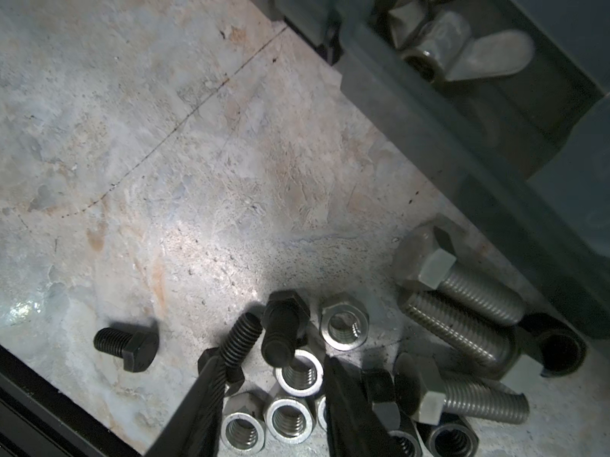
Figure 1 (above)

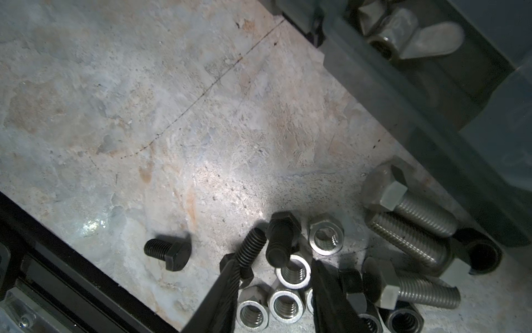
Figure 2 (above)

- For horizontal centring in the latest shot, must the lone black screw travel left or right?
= right
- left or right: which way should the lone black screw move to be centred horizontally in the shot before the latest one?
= right
